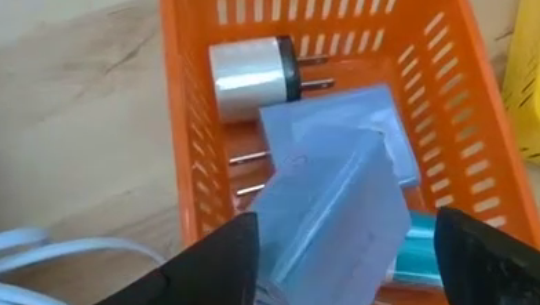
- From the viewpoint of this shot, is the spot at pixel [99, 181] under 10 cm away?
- no
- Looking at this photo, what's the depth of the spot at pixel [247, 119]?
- Looks like 18.9 cm.
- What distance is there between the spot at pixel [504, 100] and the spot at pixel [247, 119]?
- I'd say 11.6 cm.
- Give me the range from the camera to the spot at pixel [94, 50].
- It's about 21.3 cm away.
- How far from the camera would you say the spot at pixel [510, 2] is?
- Somewhere near 23.5 cm.
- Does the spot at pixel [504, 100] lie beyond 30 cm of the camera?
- no
